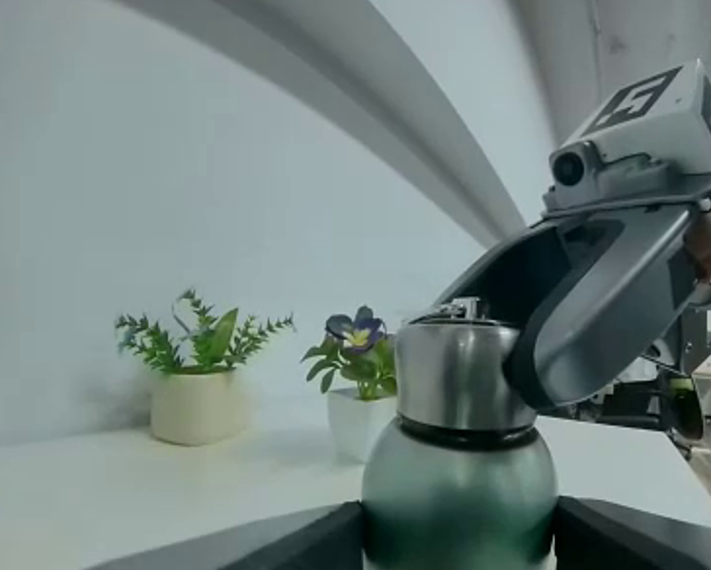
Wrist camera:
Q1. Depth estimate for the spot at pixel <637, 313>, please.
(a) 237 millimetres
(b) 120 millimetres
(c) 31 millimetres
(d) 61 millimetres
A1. d

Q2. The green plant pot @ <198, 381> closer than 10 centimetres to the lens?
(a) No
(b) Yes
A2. a

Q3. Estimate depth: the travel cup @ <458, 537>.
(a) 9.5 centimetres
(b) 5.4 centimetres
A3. b

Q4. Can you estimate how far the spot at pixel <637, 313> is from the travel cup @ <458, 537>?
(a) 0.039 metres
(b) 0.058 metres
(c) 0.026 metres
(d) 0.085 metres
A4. d

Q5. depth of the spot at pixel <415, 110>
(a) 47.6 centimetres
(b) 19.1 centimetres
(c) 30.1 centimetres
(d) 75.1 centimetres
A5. d

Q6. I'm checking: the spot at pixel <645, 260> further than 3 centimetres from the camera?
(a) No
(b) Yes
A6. b

